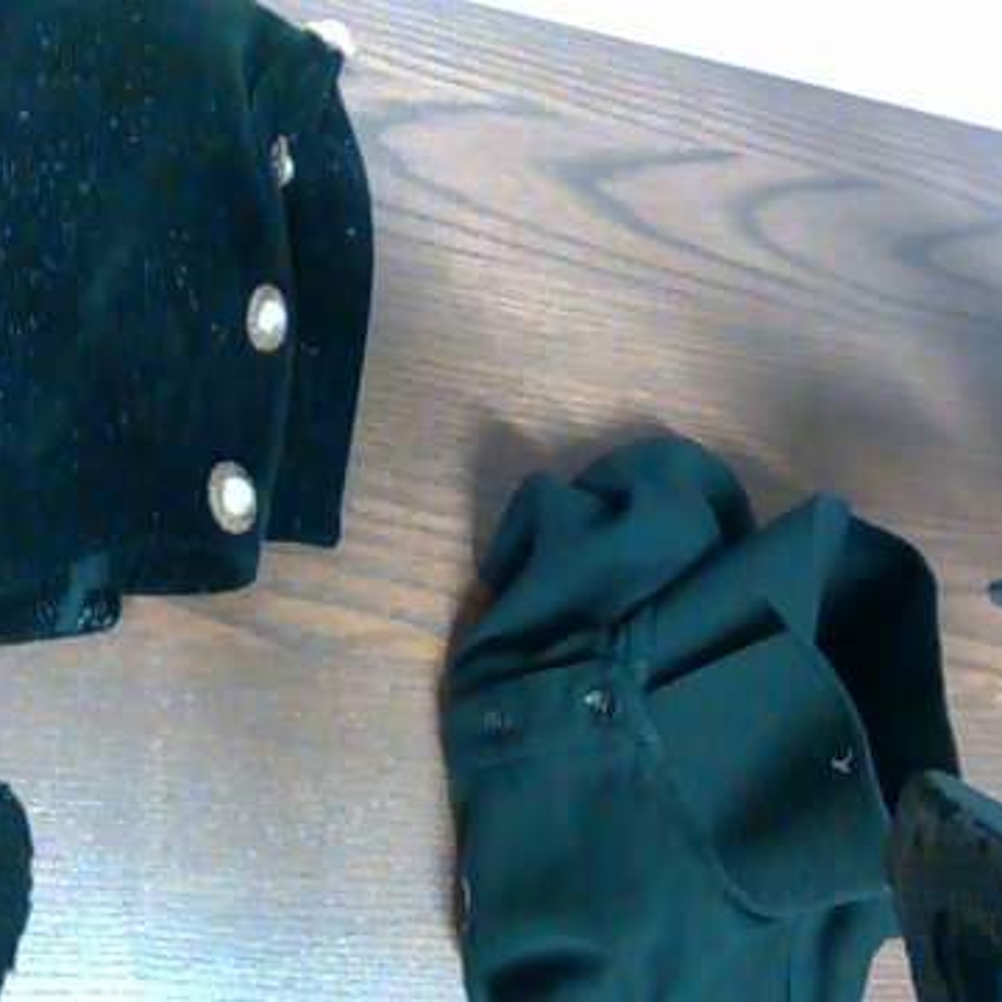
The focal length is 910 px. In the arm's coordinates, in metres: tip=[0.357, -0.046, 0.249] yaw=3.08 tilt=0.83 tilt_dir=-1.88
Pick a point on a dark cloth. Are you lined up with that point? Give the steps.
Dark cloth: pixel (697, 711)
Spot straight below the gripper: (255, 825)
Offset right in the picture ≈ 0.131 m
Offset up in the picture ≈ 0.035 m
Picture right, in the arm's axes = (cos(yaw), sin(yaw)) = (cos(3.08), sin(3.08)) = (-0.998, 0.062)
Picture up, in the arm's axes = (-sin(yaw), cos(yaw)) = (-0.062, -0.998)
Move = offset right · picture right + offset up · picture up = 0.131 · (-0.998, 0.062) + 0.035 · (-0.062, -0.998) = (-0.133, -0.027) m
Goal = tip + move = (0.357, -0.046) + (-0.133, -0.027) = (0.224, -0.073) m
Distance to move = √((-0.133)² + (-0.027)²) = 0.136 m
Lined up (within 0.02 m)? 0.136 ≥ 0.02, so no
